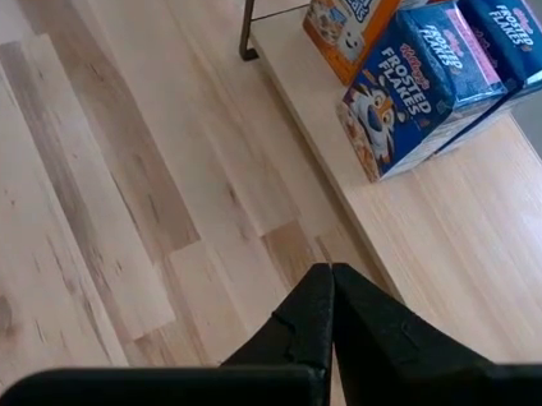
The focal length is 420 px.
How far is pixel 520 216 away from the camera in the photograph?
14.13 inches

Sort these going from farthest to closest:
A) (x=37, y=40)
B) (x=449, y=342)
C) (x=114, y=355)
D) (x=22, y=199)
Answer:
(x=37, y=40) > (x=22, y=199) > (x=114, y=355) > (x=449, y=342)

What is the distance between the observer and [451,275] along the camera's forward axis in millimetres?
330

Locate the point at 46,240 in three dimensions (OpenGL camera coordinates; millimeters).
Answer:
(-175, -30, -333)

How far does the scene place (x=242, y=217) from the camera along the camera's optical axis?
36.5cm

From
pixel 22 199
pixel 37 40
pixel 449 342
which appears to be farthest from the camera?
pixel 37 40

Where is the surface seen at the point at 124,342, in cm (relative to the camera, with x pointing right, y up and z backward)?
(-11.1, -10.6, -31.9)

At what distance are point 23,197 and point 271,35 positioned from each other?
0.25m

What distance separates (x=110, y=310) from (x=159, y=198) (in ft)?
0.32

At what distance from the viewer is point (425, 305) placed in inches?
12.54

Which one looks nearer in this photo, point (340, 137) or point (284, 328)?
point (284, 328)

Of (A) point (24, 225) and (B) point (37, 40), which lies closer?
(A) point (24, 225)

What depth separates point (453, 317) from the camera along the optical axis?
12.57 inches

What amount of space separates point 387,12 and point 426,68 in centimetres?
5.9

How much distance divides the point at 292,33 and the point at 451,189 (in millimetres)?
199

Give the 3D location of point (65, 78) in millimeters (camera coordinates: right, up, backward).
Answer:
(-181, 110, -378)

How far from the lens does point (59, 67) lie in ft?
1.25

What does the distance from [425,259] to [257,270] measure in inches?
5.45

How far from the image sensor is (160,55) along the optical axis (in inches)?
15.78

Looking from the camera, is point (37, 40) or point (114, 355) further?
point (37, 40)

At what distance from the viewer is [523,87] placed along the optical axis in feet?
0.82

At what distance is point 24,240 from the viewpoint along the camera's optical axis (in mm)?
330

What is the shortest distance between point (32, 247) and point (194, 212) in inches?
4.97
